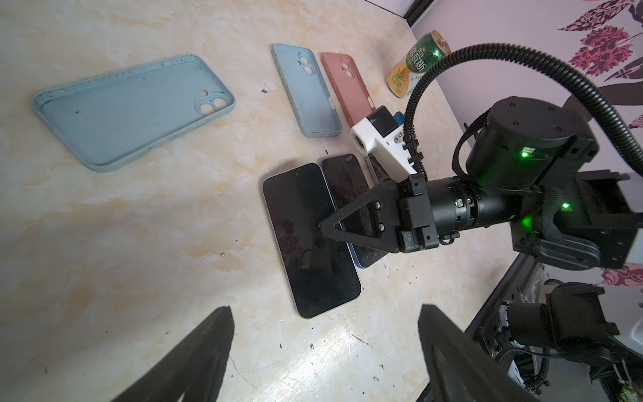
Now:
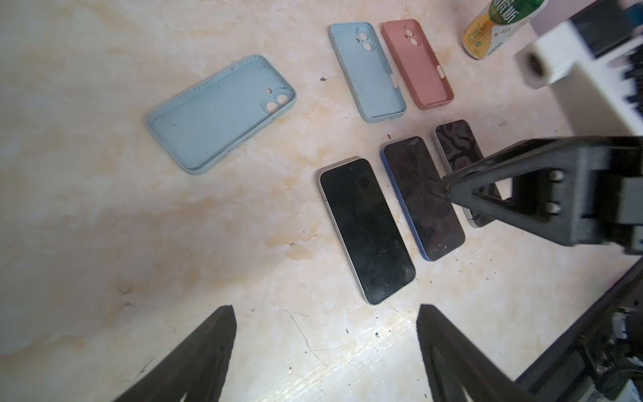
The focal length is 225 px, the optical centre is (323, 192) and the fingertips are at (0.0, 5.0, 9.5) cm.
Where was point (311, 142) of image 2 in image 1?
[249, 150]
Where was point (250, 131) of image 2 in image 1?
[179, 130]
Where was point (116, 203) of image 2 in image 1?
out of view
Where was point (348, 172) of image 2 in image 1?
[294, 177]
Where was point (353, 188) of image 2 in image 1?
[299, 194]
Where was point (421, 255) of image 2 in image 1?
[355, 263]
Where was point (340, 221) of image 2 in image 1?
[279, 229]
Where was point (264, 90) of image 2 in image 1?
[198, 91]
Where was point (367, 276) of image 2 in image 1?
[303, 285]
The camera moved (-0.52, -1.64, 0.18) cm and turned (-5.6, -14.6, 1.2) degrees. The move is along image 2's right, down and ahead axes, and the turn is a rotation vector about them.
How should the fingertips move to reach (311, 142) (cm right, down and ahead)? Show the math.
Same point in image 1: (249, 150)
Lens distortion: small, but non-square pixels can throw off triangulation
Depth by eye ≈ 27.1 cm
Right of the camera ≈ -1.5 cm
Down from the camera ≈ -5.6 cm
Offset = (right, down, depth) - fingertips = (-1.5, -5.6, 27.1) - (0.0, 5.0, 9.5) = (-1.5, -10.6, 17.6) cm
Is that point where the fingertips would close? no
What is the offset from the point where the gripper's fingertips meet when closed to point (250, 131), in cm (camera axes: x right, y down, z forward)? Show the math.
Same point in image 1: (179, 130)
Lens distortion: small
With the camera's turn undone = (179, 130) rotated by (5.6, 14.6, -1.2) degrees = (246, 117)
Parallax in y = 117 - 131 = -14 px
Pixels from centre = 117 - 192 = -75 px
Depth = (focal length × move down - pixels from centre × move ahead) / parallax = (225 × (-1.64) - (-75) × 0.18) / (-14) = (-369 - (-13.5)) / (-14) = -355.5 / (-14) = 25.4 cm
Right of the camera ≈ -8.2 cm
Down from the camera ≈ -6.5 cm
Offset = (right, down, depth) - fingertips = (-8.2, -6.5, 25.4) - (0.0, 5.0, 9.5) = (-8.2, -11.5, 15.9) cm
Is that point where the fingertips would close? no
